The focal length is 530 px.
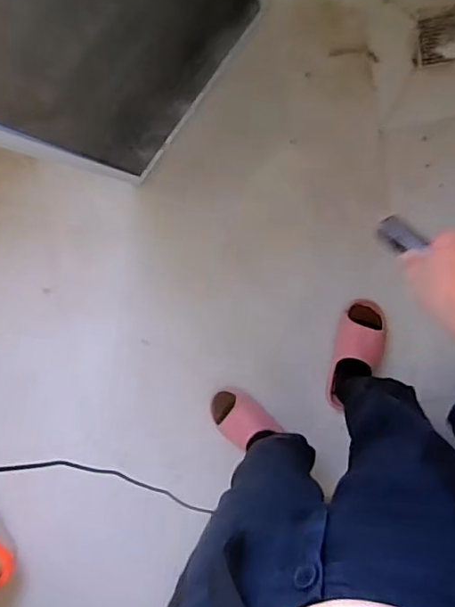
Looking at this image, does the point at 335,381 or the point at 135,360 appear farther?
the point at 135,360

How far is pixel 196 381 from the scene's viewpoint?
128.9cm

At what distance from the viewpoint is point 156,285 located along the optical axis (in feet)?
4.313

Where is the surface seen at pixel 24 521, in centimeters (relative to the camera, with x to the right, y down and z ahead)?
(-53.4, 57.7, 142.8)

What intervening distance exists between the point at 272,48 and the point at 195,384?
0.790 m

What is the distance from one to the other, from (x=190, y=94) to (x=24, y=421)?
87.7 cm

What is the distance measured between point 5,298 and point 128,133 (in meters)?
0.576

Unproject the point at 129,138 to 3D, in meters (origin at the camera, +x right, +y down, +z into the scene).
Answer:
(-0.193, -0.327, 1.069)

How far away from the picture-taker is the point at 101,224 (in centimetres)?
131.0

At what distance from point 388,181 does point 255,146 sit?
1.023ft

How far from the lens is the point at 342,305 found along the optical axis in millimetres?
1190

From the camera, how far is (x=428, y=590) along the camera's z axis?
1.129 feet

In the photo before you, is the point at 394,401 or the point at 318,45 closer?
the point at 394,401

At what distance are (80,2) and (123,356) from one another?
2.797 feet

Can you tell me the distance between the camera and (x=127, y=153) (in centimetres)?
112.6

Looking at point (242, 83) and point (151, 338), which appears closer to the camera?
point (242, 83)

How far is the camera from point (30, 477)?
1.421m

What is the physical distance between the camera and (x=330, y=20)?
1156mm

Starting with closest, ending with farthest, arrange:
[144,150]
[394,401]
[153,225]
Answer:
[394,401], [144,150], [153,225]

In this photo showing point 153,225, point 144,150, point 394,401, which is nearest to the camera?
point 394,401

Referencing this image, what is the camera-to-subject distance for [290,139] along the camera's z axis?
1.186 m

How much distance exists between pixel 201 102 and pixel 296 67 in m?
0.226

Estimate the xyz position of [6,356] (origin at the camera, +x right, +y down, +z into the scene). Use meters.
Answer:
(-0.551, 0.135, 1.363)
